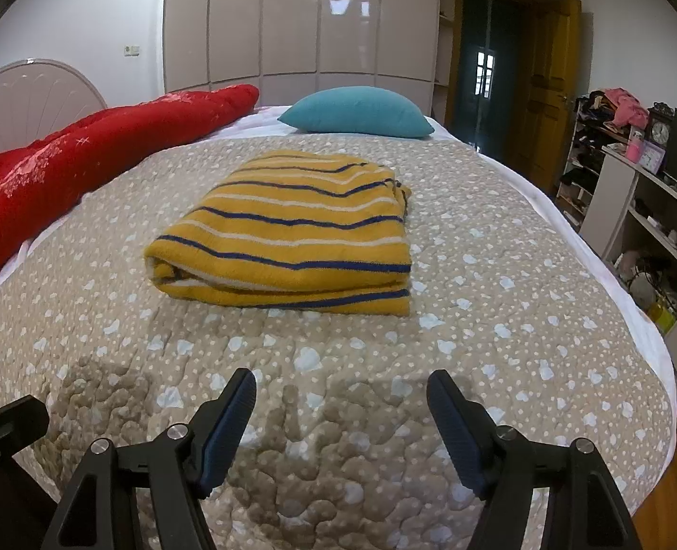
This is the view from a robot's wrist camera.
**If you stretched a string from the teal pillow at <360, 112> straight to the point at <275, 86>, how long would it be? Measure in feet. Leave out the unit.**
5.4

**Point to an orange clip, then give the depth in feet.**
no orange clip in this image

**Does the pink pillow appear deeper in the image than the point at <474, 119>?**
not in frame

